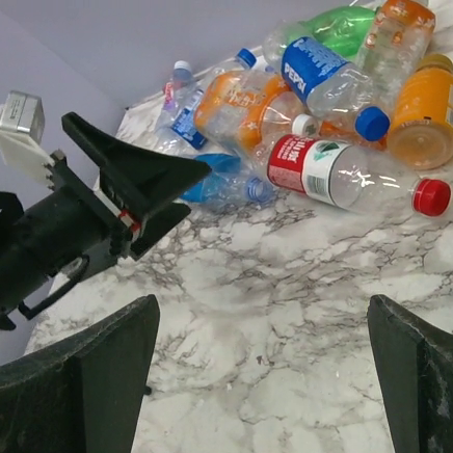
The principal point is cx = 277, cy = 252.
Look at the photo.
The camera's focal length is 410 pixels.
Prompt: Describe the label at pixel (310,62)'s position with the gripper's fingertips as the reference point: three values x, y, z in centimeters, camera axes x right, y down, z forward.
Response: (4.2, -23.1, 30.3)

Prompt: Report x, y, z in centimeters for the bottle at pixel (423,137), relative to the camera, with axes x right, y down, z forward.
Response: (13.3, -10.5, 37.0)

